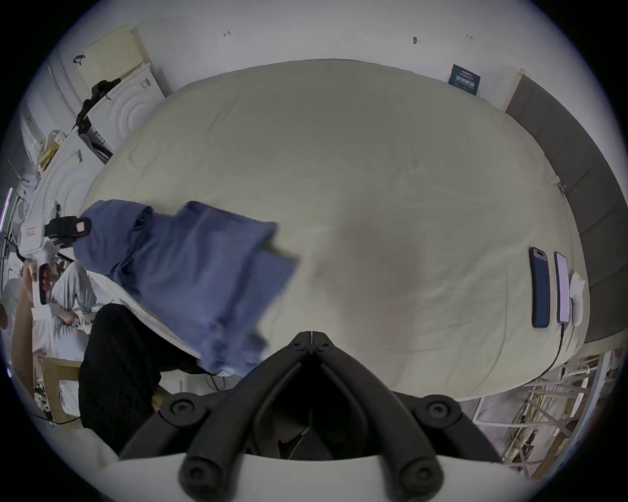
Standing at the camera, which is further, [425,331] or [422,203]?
[422,203]

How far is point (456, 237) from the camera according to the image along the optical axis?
0.213 meters

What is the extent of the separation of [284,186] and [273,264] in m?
0.118

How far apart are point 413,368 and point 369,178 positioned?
0.848 feet

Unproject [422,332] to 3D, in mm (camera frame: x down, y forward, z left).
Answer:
(93, 178, -126)

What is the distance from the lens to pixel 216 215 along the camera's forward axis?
247 mm

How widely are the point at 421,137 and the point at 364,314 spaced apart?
0.353 meters

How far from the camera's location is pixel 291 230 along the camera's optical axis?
233mm

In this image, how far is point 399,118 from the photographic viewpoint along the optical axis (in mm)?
313

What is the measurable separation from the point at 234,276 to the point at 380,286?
170mm

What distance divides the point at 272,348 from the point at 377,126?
1.355 feet

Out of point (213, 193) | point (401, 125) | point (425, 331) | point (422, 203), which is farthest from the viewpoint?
point (401, 125)

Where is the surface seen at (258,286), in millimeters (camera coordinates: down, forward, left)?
(41, 208, 64)

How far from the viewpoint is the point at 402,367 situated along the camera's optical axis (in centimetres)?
16.7

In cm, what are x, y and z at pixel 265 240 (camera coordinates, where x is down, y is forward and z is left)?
(-1.4, 23.0, 6.1)

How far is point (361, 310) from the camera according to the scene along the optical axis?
0.195 meters

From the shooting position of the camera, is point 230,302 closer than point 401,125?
Yes

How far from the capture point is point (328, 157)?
27.4 centimetres

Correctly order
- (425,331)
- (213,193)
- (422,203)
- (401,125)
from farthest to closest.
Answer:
(401,125) > (213,193) > (422,203) > (425,331)

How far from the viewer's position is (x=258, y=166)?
0.912 ft

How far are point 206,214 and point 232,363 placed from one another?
208 mm

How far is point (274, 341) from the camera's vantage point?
0.621ft
